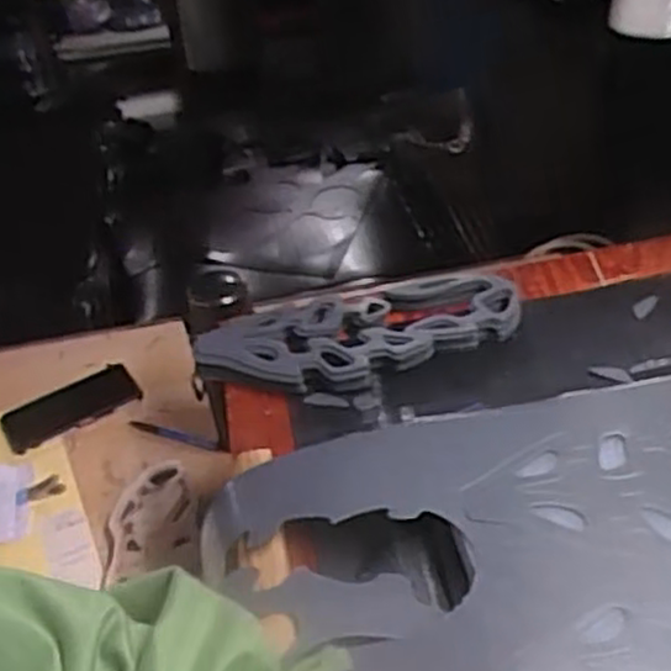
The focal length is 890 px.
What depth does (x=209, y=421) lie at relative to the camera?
3.626 feet

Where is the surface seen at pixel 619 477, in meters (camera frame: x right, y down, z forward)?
(0.187, 0.093, 0.577)

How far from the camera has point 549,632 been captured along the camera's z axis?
0.49m

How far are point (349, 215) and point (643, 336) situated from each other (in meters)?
1.01

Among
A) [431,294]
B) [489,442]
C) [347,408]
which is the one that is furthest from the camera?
[431,294]

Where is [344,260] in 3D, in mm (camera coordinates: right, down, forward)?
(17, -134, 1585)

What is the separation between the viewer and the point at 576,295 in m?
0.81

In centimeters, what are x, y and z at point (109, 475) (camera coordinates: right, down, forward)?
(-27.2, 16.8, 107.0)

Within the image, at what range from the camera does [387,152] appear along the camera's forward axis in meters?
1.89

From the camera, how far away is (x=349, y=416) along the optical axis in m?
0.72

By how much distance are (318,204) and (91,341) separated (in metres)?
0.62

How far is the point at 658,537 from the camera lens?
54.0 cm

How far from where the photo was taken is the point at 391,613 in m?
0.55

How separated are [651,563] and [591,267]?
38.1cm

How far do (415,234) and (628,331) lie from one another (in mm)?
922

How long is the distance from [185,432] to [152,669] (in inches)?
31.90

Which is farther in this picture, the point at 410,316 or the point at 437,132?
the point at 437,132

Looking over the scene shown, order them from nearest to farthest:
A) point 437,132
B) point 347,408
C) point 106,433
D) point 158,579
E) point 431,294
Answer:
point 158,579
point 347,408
point 431,294
point 106,433
point 437,132

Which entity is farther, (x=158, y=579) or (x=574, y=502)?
(x=574, y=502)

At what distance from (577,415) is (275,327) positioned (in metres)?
0.29

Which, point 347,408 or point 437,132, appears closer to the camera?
point 347,408

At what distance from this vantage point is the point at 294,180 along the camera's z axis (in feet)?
5.89

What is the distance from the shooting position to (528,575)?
1.725 ft
